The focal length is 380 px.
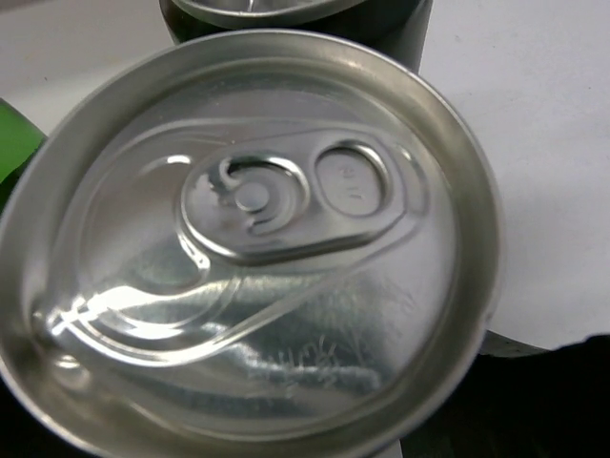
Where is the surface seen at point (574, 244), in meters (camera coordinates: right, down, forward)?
(0.127, 0.009, 0.181)

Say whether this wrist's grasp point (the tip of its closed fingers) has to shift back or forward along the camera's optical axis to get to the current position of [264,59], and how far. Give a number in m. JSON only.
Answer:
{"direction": "back", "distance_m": 0.024}

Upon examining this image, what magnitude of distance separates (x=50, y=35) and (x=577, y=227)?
0.387 meters

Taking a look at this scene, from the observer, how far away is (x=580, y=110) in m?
0.213

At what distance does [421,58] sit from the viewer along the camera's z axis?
24.3cm

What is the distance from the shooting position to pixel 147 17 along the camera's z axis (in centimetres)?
29.2

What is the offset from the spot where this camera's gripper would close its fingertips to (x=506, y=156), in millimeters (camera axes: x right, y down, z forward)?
(112, -57, 56)

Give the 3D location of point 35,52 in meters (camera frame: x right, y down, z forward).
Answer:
(-0.215, -0.135, 0.288)

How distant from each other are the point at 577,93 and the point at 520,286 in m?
0.129

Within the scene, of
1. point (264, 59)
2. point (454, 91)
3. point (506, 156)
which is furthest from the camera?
point (454, 91)

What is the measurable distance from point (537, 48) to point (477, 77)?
1.81 inches

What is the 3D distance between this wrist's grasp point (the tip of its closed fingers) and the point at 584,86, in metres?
0.207

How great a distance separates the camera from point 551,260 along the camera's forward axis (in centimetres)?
17.9

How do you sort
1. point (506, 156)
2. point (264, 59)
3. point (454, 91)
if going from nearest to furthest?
1. point (264, 59)
2. point (506, 156)
3. point (454, 91)

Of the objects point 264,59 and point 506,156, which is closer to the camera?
point 264,59

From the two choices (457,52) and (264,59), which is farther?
(457,52)

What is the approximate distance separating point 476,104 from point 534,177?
5.7 cm

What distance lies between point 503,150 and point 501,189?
2.6cm

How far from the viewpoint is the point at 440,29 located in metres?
0.253

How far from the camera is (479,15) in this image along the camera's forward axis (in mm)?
255

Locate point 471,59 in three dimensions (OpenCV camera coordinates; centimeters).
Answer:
(10.1, -10.7, 23.8)

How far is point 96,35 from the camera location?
0.946ft

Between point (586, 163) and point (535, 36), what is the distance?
10.0cm

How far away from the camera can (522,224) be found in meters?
0.188

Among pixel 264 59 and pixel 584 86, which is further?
pixel 584 86

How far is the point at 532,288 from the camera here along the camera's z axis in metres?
0.174
